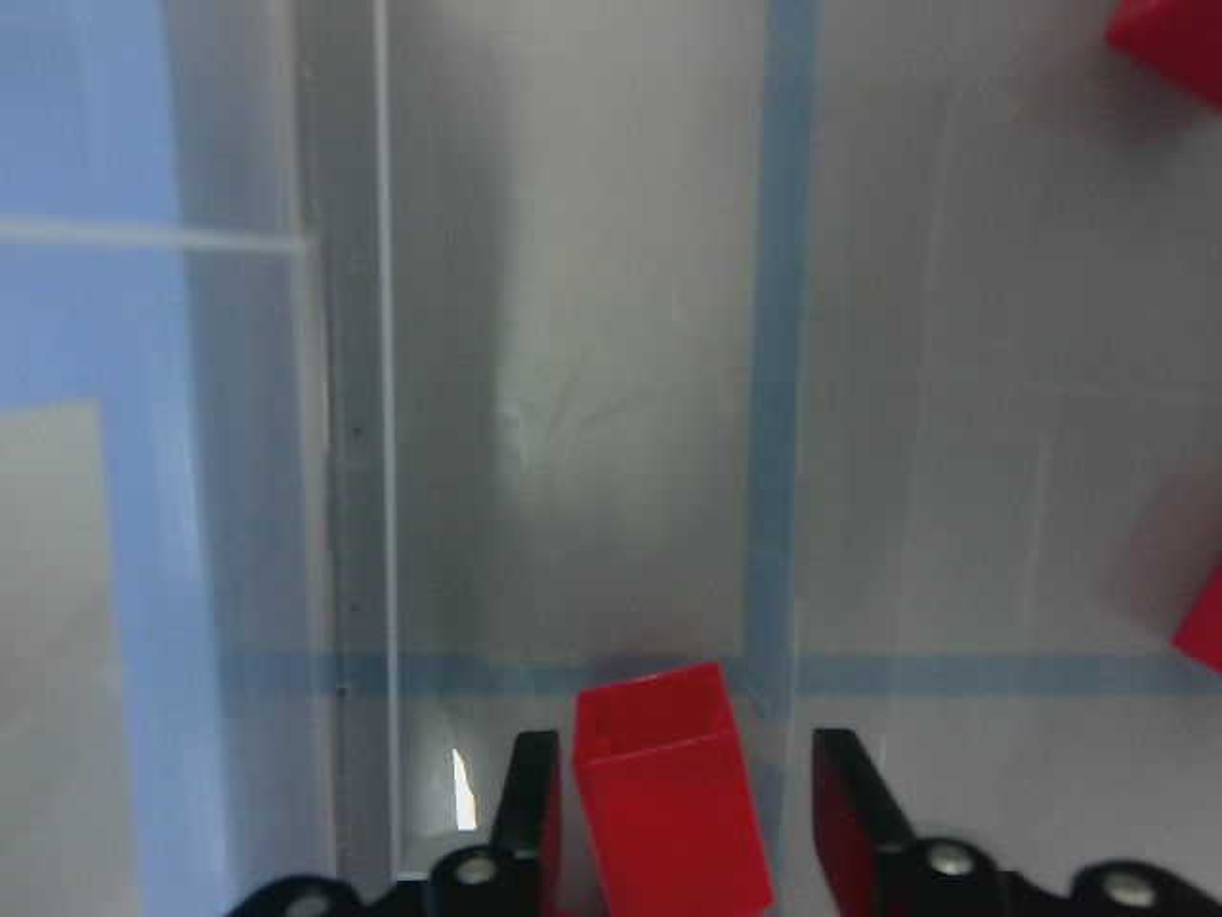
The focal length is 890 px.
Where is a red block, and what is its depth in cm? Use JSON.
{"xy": [669, 791], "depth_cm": 16.3}
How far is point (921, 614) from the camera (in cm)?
19.5
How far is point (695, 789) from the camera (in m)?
0.163
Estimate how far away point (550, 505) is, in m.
0.189
